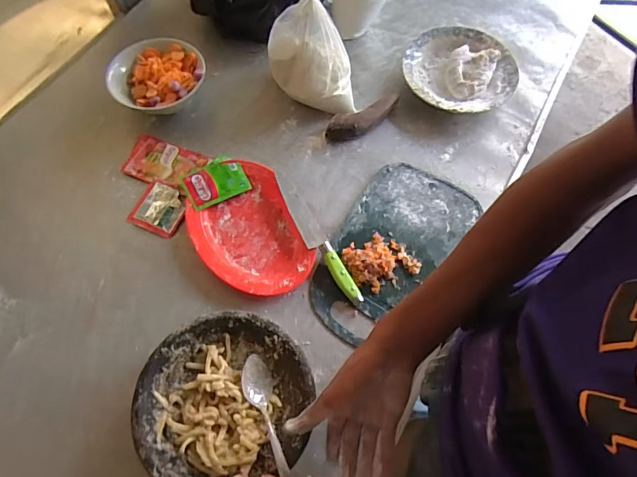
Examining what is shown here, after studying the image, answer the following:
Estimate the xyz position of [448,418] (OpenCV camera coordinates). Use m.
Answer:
(0.119, 0.166, 0.382)

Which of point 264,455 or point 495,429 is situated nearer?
point 495,429

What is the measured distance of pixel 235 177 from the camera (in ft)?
2.116

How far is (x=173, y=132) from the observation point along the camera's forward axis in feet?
2.248

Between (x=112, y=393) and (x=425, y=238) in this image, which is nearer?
(x=112, y=393)

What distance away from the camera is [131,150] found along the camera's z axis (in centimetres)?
66.8

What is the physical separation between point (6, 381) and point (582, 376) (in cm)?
62.2

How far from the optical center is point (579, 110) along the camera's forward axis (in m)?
1.665

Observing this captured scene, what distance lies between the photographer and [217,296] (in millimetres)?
574

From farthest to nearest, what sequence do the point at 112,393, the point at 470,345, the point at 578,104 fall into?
the point at 578,104 > the point at 112,393 > the point at 470,345

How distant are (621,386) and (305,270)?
399mm

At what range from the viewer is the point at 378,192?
65.9 centimetres

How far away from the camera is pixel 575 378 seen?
267mm

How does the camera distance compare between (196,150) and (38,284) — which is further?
(196,150)

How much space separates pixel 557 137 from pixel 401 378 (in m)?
1.565

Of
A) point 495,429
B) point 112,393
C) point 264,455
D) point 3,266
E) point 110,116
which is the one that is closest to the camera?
point 495,429

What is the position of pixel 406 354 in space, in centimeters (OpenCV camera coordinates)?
(8.7, 11.5, 41.0)

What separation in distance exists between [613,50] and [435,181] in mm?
1766

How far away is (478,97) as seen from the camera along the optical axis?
2.395 feet

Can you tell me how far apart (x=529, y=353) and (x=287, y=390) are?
0.285 metres

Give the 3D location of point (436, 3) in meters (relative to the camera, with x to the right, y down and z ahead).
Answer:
(0.242, -0.482, 0.850)

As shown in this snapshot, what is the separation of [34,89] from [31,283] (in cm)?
38.5

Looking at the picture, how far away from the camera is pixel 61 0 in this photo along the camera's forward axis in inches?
28.02
